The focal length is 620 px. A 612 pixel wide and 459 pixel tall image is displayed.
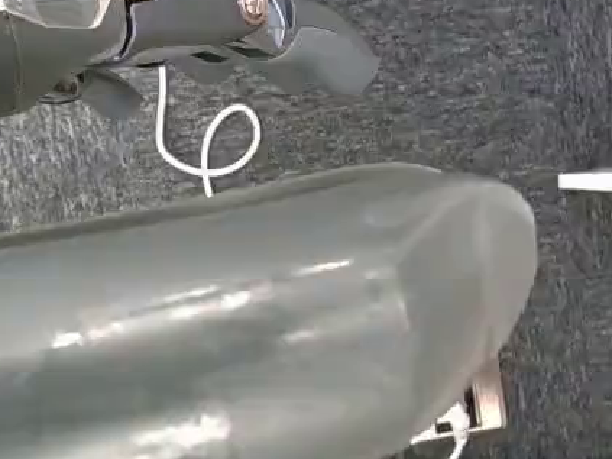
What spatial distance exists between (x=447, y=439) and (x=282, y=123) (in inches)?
16.37

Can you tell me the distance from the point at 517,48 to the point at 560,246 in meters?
0.236

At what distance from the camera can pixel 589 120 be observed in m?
0.769

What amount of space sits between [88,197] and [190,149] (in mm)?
129

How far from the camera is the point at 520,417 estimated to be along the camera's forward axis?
768 millimetres

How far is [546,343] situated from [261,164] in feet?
1.300

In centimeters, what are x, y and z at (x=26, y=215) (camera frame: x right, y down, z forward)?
(-32.2, -1.7, 67.7)

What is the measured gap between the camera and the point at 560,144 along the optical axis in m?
0.765

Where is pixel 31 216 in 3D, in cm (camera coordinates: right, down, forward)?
(-31.7, -1.5, 67.8)

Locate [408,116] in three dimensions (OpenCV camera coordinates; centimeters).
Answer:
(11.4, -13.0, 73.8)

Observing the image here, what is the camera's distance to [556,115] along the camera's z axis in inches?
30.03

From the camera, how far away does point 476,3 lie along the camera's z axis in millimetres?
745

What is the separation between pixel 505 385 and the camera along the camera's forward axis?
2.503ft

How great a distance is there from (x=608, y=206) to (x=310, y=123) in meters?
0.363

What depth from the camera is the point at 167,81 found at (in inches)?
27.36

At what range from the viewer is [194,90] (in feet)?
2.295

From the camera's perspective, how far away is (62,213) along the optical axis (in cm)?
68.3
